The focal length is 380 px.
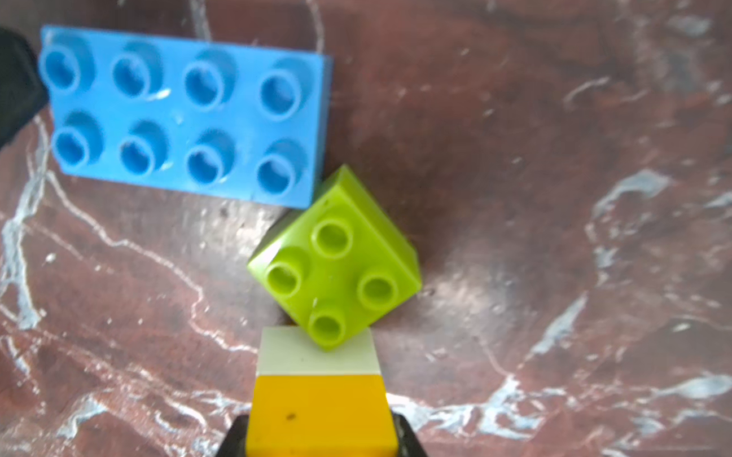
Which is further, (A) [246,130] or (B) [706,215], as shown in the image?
(B) [706,215]

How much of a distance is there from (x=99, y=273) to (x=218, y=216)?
0.161 feet

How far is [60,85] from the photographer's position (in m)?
0.076

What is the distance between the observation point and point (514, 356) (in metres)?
0.123

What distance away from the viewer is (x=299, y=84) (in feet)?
0.251

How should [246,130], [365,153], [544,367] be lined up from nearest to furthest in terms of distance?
1. [246,130]
2. [365,153]
3. [544,367]

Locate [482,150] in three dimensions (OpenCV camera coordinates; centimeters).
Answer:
(2.9, -1.9, 10.1)

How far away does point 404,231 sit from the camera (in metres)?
0.110

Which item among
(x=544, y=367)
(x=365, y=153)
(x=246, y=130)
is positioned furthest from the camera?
(x=544, y=367)

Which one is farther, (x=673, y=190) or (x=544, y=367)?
(x=544, y=367)

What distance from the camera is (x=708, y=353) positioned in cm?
12.1

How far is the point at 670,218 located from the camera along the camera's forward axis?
0.350 ft

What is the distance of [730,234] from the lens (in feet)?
0.355

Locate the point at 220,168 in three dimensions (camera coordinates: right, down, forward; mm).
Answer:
(-32, -12, 80)

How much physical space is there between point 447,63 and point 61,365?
0.543ft

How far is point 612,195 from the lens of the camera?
10.5 centimetres

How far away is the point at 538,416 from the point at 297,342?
82 mm

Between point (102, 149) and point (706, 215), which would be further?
point (706, 215)

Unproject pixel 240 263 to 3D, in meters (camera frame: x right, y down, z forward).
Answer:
(-0.040, 0.010, 0.115)

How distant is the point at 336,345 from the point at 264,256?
0.029m

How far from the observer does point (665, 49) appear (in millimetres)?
93

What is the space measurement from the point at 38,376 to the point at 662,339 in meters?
0.213
